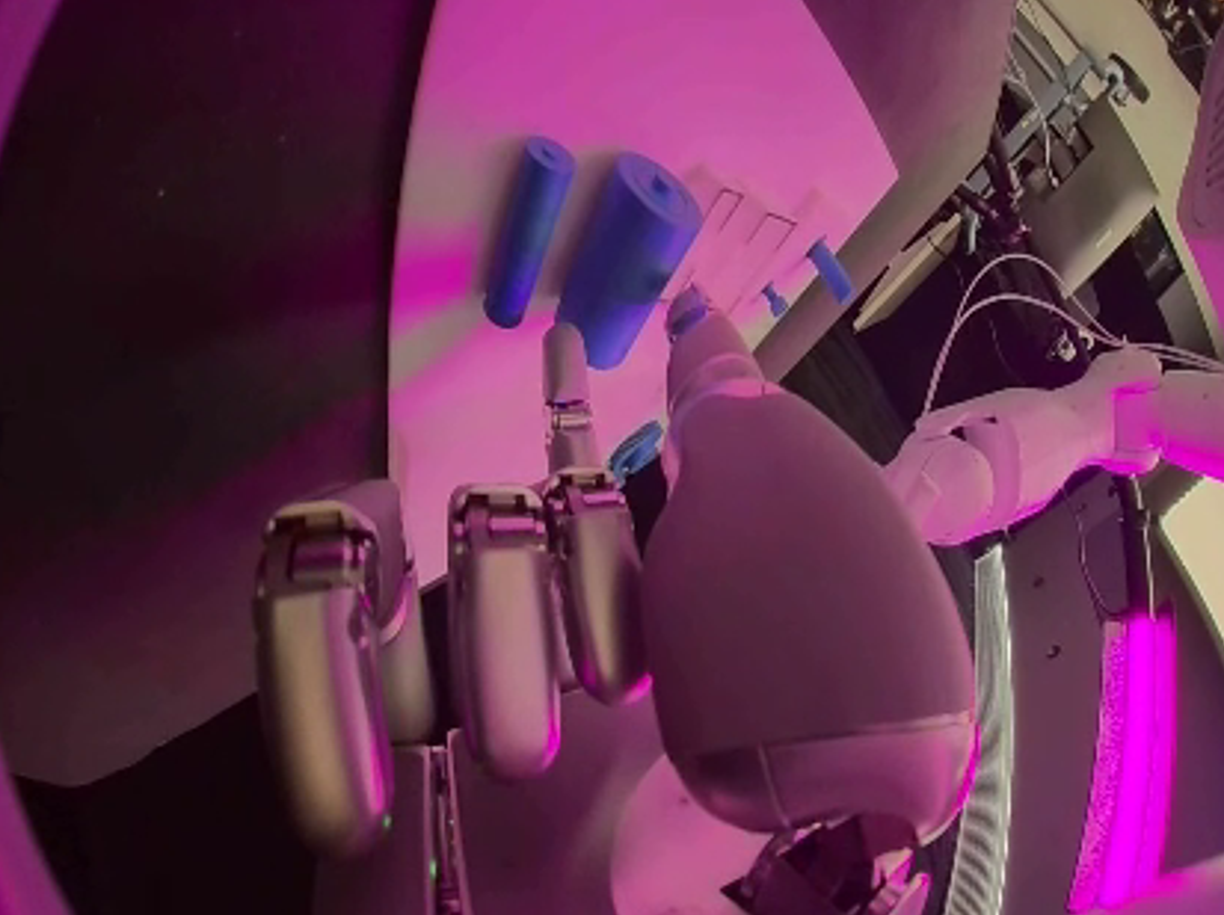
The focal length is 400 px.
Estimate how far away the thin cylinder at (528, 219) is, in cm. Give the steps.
Physical span ≈ 4.8 cm
Edge pixels: (494, 322), (554, 142)
Apparent span = √((554 - 494)² + (322 - 142)²) = 190 px
Distance from the camera = focal length × physical span / apparent span = 400 × 4.8 / 190 = 10.1 cm
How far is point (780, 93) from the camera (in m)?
0.135
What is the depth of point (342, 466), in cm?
14.0
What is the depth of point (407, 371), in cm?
12.7
